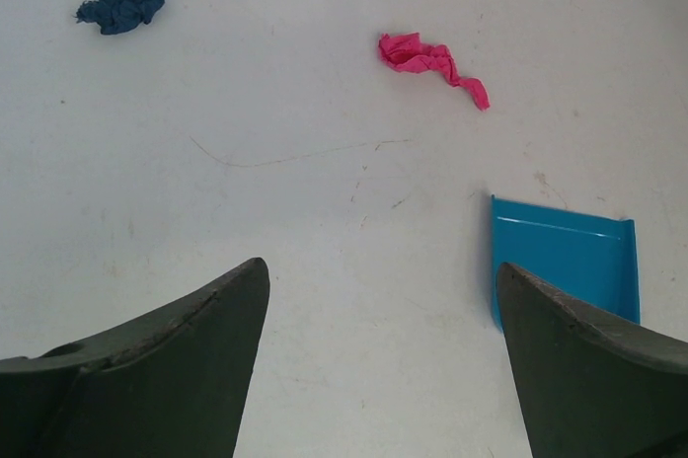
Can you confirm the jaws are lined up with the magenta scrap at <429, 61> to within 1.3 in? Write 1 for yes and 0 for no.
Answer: 0
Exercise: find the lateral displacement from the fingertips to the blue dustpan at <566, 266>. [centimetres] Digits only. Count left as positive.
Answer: -14.7
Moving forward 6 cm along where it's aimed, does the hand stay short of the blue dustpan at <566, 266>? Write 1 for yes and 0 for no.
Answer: 1
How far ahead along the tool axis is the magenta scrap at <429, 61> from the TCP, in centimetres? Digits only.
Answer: 23.2
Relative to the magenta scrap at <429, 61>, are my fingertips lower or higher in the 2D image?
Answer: lower
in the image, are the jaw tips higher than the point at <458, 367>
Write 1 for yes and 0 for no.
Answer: 1
